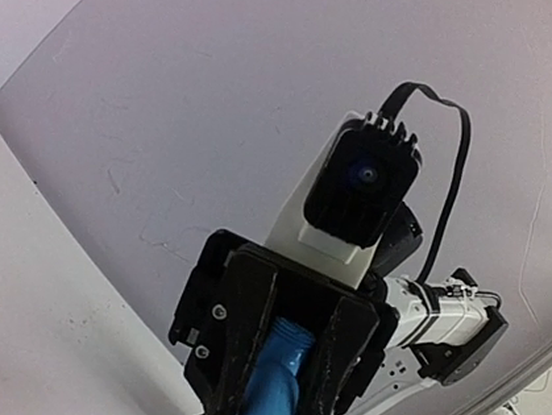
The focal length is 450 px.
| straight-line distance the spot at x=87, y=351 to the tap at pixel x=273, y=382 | 20.1in. |
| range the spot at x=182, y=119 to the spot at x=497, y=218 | 21.6in. |
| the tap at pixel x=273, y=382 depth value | 5.9in. |
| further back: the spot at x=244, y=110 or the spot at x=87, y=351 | The spot at x=244, y=110. |
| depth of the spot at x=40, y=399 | 17.1in. |
